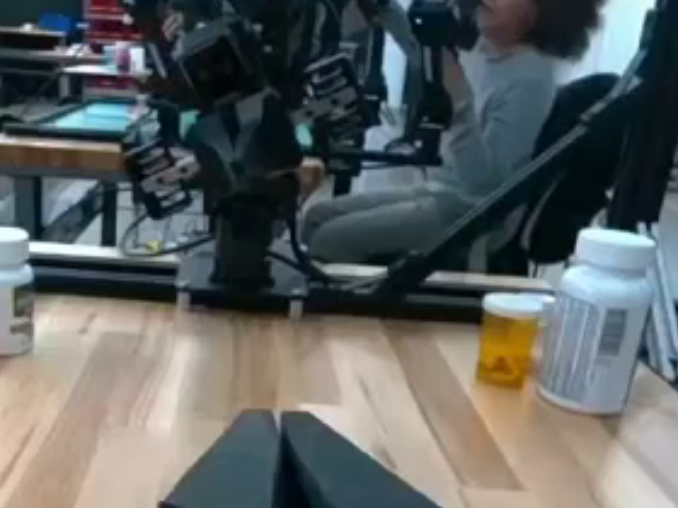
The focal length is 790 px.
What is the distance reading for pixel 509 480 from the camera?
509 mm

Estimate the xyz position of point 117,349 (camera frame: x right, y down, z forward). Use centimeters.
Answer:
(-18.5, 7.9, 63.1)

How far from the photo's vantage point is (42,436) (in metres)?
0.48

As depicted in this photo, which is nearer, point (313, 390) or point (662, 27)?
point (313, 390)

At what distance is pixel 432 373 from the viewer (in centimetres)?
66.5

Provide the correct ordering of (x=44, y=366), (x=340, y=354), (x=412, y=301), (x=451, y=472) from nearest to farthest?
(x=451, y=472)
(x=44, y=366)
(x=340, y=354)
(x=412, y=301)

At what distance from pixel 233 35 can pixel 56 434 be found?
33.7 centimetres

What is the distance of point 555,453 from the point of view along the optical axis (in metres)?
0.56

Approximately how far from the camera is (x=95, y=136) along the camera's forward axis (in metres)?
1.78

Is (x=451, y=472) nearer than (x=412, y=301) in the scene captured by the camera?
Yes

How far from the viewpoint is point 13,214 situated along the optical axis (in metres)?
1.78

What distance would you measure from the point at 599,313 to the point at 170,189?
37.0 cm

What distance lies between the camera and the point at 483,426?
1.899 feet

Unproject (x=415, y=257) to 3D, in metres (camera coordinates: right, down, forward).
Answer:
(0.071, 0.005, 0.798)

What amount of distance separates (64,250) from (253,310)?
23.5 centimetres

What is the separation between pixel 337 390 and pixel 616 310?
0.21m

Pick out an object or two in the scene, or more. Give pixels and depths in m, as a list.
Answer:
- table [238,453]: 0.087 m

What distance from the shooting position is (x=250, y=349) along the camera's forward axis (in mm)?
668
